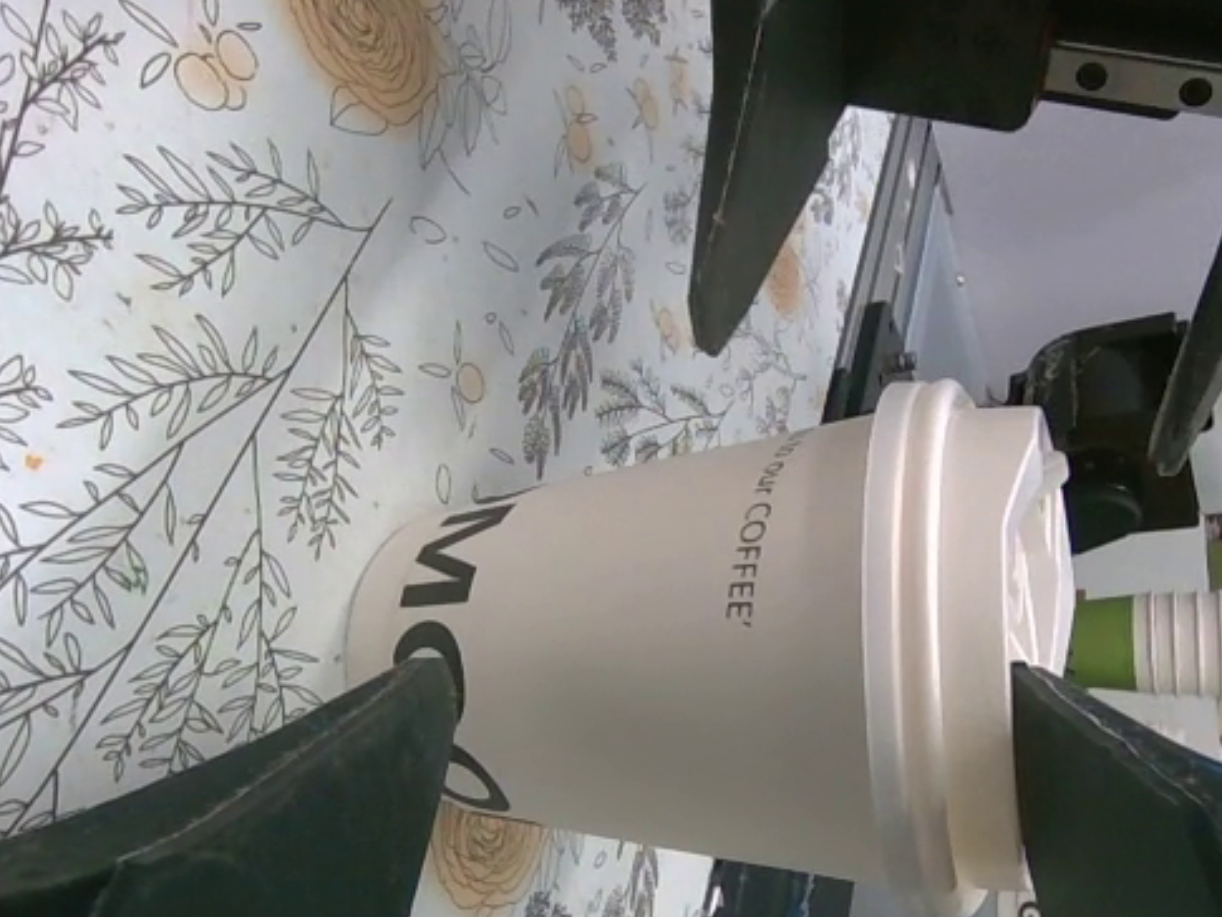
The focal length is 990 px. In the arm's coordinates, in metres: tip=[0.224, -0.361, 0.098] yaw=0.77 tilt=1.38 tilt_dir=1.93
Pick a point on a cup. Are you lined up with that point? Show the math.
Cup: pixel (744, 651)
Going straight down, the gripper lands at: (558, 693)
Gap right in the image ≈ -0.009 m (as if seen from straight overhead; perspective puts the point's pixel right of the landing spot)
Gap up in the image ≈ 0.003 m
Image right, in the arm's axes = (cos(yaw), sin(yaw)) = (cos(0.77), sin(0.77)) = (0.718, 0.696)
Image up, in the arm's axes = (-sin(yaw), cos(yaw)) = (-0.696, 0.718)
Move = gap right × image right + gap up × image up = -0.009 × (0.718, 0.696) + 0.003 × (-0.696, 0.718) = (-0.009, -0.004) m
Target = tip + move = (0.224, -0.361) + (-0.009, -0.004) = (0.215, -0.365) m
Distance to move = √((-0.009)² + (-0.004)²) = 0.010 m
Lined up (within 0.02 m)? 0.010 < 0.02, so yes
